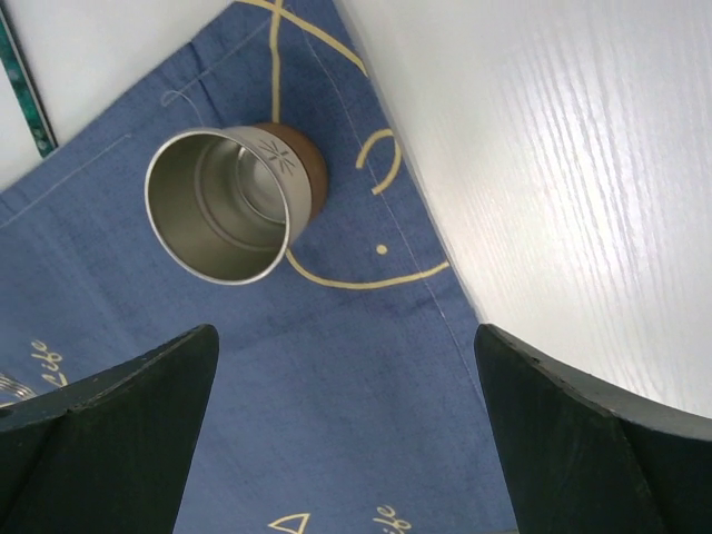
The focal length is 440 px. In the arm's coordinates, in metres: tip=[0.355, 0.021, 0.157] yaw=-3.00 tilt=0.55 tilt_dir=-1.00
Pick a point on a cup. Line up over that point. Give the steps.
Cup: at (234, 194)
Where the gripper would land: (402, 225)
Offset right in the picture ≈ -0.107 m
Offset up in the picture ≈ 0.016 m
Picture right, in the arm's axes = (cos(yaw), sin(yaw)) = (cos(-3.00), sin(-3.00)) = (-0.990, -0.141)
Picture up, in the arm's axes = (-sin(yaw), cos(yaw)) = (0.141, -0.990)
Move = offset right · picture right + offset up · picture up = -0.107 · (-0.990, -0.141) + 0.016 · (0.141, -0.990) = (0.108, -0.001) m
Target = tip + move = (0.355, 0.021) + (0.108, -0.001) = (0.463, 0.020) m
Distance to move = √(0.108² + (-0.001)²) = 0.108 m
Lined up already (within 0.02 m)? 0.108 ≥ 0.02, so no
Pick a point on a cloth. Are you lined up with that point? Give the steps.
Cloth: at (347, 425)
Where the gripper would land: (402, 225)
Offset right in the picture ≈ -0.036 m
Offset up in the picture ≈ -0.170 m
Picture right, in the arm's axes = (cos(yaw), sin(yaw)) = (cos(-3.00), sin(-3.00)) = (-0.990, -0.141)
Picture up, in the arm's axes = (-sin(yaw), cos(yaw)) = (0.141, -0.990)
Move = offset right · picture right + offset up · picture up = -0.036 · (-0.990, -0.141) + (-0.170) · (0.141, -0.990) = (0.012, 0.173) m
Target = tip + move = (0.355, 0.021) + (0.012, 0.173) = (0.367, 0.194) m
Distance to move = √(0.012² + 0.173²) = 0.173 m
Lined up (within 0.02 m)? 0.173 ≥ 0.02, so no
